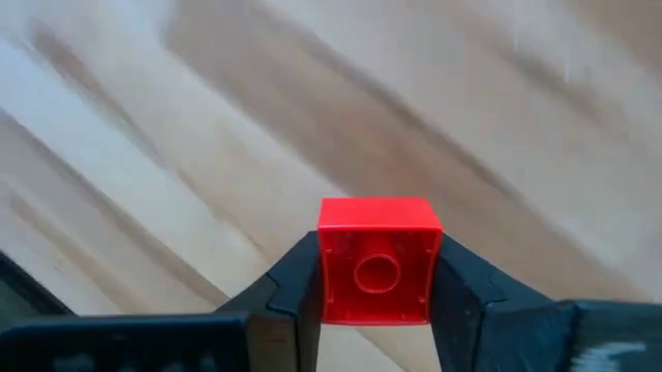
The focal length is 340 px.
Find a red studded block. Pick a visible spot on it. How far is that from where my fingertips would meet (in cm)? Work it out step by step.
Where the fingertips would meet: at (370, 244), depth ≈ 10.9 cm
Red studded block: at (378, 223), depth ≈ 8.4 cm
Forward = object depth - fingertip depth = 8.4 - 10.9 = -2.5 cm
Right of the fingertips ≈ -0.1 cm
Down from the fingertips ≈ -0.9 cm
Total distance = √(forward² + right² + down²) = √((-2.5)² + (-0.1)² + (-0.9)²) = 2.7 cm
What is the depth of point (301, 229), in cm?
15.2
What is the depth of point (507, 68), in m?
0.115
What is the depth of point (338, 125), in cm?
13.5
